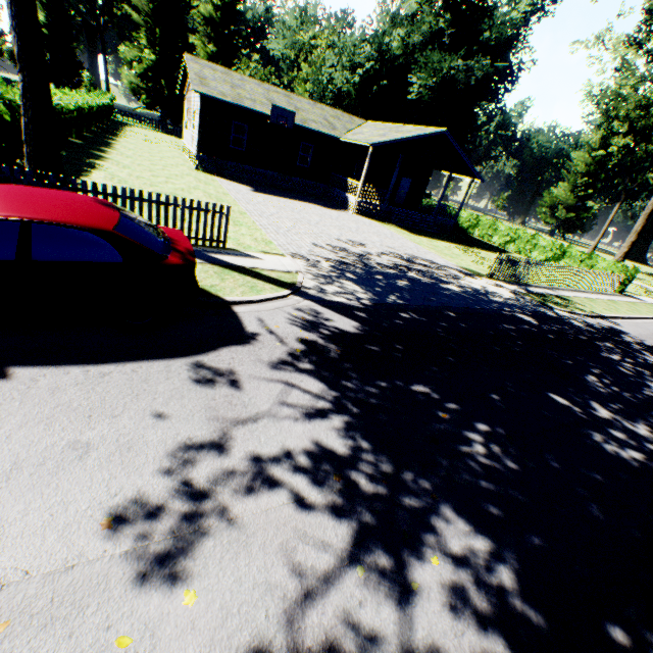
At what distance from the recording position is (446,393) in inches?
236

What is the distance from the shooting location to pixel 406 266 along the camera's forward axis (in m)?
13.8

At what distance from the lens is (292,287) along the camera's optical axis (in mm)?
8305

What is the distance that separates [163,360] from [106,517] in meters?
2.34

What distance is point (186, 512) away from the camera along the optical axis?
307cm

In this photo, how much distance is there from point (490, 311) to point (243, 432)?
9.86m

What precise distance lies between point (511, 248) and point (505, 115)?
211ft

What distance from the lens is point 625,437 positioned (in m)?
6.30

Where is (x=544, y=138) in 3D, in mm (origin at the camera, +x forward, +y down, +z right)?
(79375, -45765, 52958)

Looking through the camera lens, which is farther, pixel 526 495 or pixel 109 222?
pixel 109 222

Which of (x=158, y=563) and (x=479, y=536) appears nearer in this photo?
(x=158, y=563)

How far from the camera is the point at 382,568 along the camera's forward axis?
121 inches

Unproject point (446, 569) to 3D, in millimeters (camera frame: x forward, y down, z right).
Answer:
(3227, 2405, 1185)

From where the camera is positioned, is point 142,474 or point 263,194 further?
point 263,194

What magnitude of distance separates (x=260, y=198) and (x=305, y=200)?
4957mm

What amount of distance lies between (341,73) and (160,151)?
78.8 feet

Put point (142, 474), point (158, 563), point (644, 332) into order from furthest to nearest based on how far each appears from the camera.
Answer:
point (644, 332)
point (142, 474)
point (158, 563)

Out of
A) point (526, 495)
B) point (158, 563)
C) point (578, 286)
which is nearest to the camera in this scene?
point (158, 563)

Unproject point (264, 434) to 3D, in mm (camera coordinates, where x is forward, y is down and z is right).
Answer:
(4117, 1357, -778)

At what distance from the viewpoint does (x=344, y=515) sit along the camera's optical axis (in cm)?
344

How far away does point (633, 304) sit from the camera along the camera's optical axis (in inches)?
778

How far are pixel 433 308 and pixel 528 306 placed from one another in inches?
225

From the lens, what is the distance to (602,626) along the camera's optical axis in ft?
10.3
